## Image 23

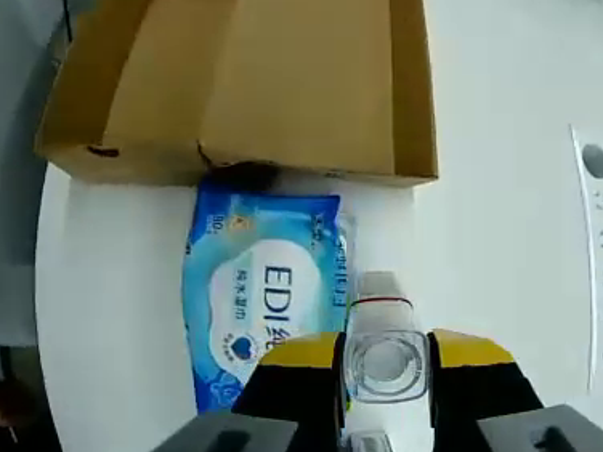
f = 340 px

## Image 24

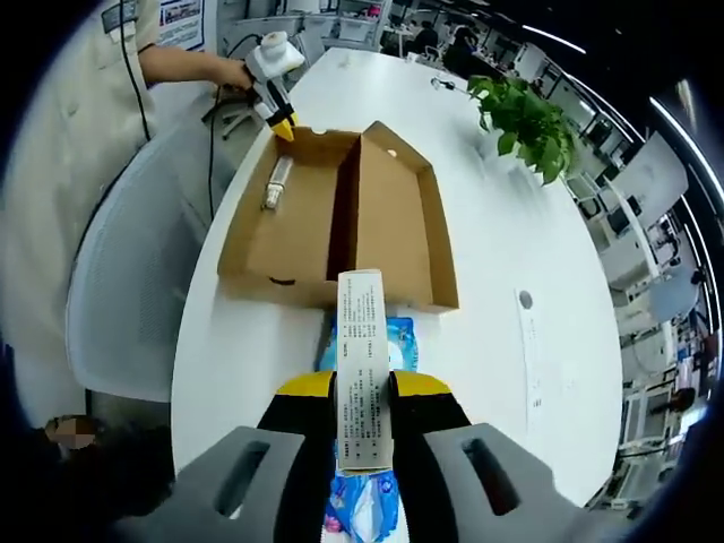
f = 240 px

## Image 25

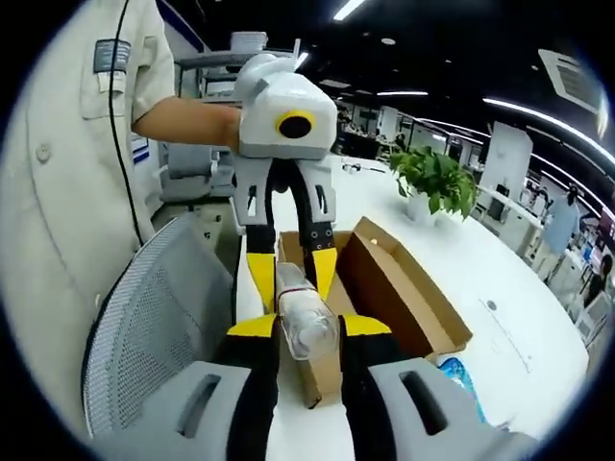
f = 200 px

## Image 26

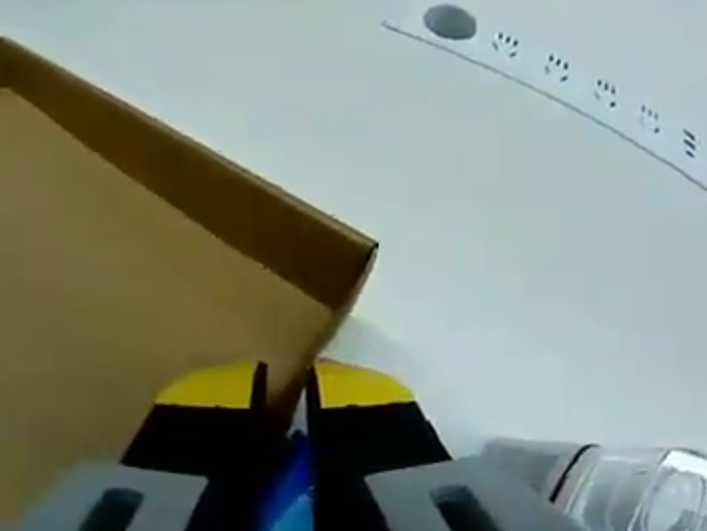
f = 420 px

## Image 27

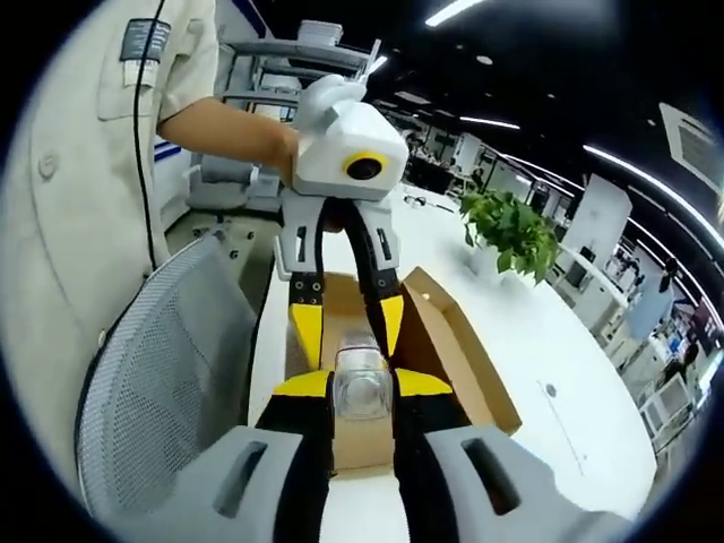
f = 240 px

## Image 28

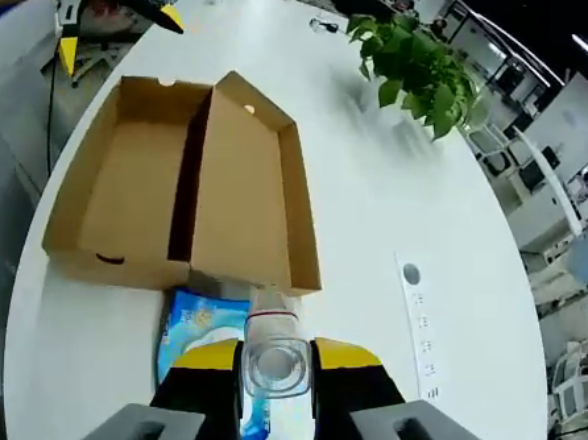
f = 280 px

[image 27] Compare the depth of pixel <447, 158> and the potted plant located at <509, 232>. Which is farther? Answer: pixel <447, 158>
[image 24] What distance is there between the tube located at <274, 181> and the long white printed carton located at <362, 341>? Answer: approx. 13.3 inches
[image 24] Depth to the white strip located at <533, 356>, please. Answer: approx. 13.6 inches
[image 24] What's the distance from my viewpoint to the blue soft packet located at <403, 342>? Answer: approx. 11.0 inches
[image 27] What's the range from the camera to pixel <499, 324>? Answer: approx. 21.1 inches
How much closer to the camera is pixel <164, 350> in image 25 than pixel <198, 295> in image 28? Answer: 3.9 inches
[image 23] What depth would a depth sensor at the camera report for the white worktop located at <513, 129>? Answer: approx. 10.4 inches
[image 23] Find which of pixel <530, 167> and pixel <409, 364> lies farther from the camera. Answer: pixel <530, 167>
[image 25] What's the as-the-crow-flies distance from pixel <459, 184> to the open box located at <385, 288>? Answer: approx. 20.7 inches
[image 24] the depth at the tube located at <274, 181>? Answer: approx. 14.4 inches
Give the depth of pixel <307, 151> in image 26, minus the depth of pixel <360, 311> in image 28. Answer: -5.7 inches
